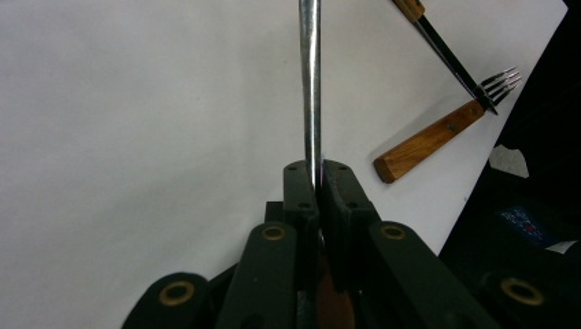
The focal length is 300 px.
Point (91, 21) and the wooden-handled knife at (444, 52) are 23.5 centimetres apart.
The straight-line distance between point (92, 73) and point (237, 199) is 7.8 centimetres.
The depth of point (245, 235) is 12.7 centimetres.
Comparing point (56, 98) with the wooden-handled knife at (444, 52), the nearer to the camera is point (56, 98).
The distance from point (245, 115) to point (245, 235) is 5.6 centimetres.
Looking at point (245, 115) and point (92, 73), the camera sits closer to point (92, 73).
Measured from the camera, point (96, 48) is 12.2 centimetres away.
